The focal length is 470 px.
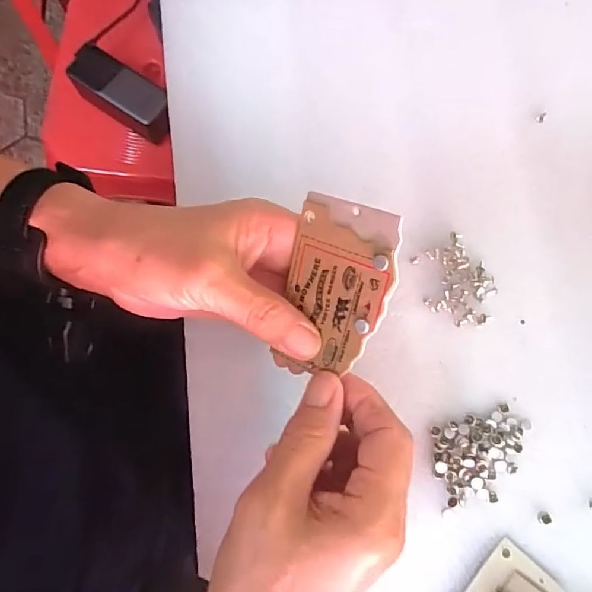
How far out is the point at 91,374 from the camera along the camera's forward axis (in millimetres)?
315

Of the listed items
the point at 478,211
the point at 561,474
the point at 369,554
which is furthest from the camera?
the point at 478,211

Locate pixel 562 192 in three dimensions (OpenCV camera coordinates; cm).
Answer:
(17.7, -6.8, 29.9)

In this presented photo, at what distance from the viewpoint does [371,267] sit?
0.681ft

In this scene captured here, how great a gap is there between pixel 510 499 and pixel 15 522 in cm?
28.7

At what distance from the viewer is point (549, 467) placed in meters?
0.262

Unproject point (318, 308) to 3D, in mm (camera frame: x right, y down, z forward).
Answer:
(12, 7, 227)

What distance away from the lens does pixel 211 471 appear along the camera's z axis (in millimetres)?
278

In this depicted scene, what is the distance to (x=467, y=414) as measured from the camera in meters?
0.270

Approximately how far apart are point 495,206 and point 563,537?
0.657 feet

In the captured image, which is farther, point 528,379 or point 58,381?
point 58,381

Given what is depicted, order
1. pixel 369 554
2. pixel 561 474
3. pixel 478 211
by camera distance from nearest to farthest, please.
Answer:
pixel 369 554 < pixel 561 474 < pixel 478 211

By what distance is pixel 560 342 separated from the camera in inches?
11.06

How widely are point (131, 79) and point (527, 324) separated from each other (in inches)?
21.80

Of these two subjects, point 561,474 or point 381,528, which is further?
point 561,474

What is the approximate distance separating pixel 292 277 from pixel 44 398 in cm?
18.6

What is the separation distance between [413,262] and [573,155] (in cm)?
13.3

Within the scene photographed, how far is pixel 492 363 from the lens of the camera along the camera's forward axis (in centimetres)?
27.7

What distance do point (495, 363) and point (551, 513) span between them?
0.290 ft

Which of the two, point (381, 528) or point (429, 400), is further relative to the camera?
point (429, 400)

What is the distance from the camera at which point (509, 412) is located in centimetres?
26.8

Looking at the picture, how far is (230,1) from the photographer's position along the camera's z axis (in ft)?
1.083

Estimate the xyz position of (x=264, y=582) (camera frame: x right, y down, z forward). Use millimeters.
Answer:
(-11, 108, 175)
